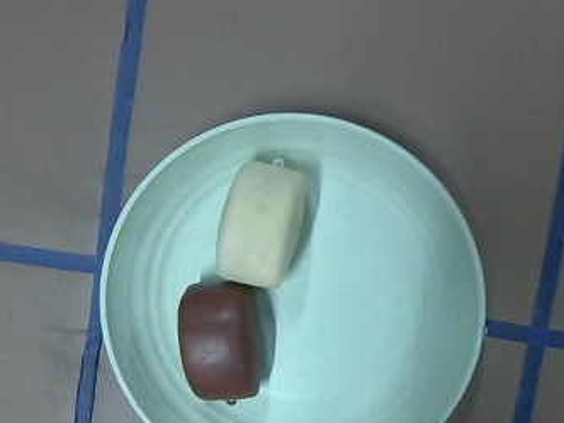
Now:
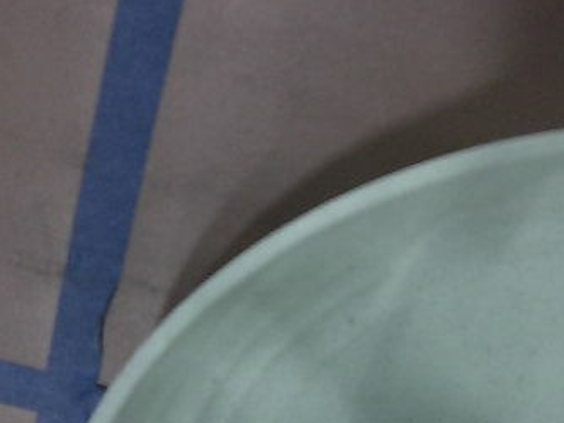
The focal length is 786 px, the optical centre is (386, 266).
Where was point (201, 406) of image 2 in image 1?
[155, 244]
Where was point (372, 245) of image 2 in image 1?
[203, 169]
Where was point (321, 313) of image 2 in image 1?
[194, 203]
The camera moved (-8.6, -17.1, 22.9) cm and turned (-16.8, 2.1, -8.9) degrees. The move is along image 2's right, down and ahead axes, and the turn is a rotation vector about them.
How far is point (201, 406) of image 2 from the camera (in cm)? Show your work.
In image 1: (155, 244)
Lens distortion: small
Corrected for the turn = (155, 244) rotated by (16.8, -2.1, 8.9) degrees = (134, -38)
Parallax in y = -38 − 406 = -444 px
Pixels from centre = -38 − 266 = -304 px
Depth = (focal length × move down − pixels from centre × move ahead) / parallax = (786 × (-17.1) − (-304) × 22.9) / (-444) = (-13440.6 − (-6961.6)) / (-444) = -6479 / (-444) = 14.6 cm
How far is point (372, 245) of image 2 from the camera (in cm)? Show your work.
In image 1: (203, 169)
Lens distortion: small
Corrected for the turn = (203, 169) rotated by (16.8, -2.1, 8.9) degrees = (192, -116)
Parallax in y = -116 − 245 = -361 px
Pixels from centre = -116 − 266 = -382 px
Depth = (focal length × move down − pixels from centre × move ahead) / parallax = (786 × (-17.1) − (-382) × 22.9) / (-361) = (-13440.6 − (-8747.8)) / (-361) = -4692.8 / (-361) = 13.0 cm
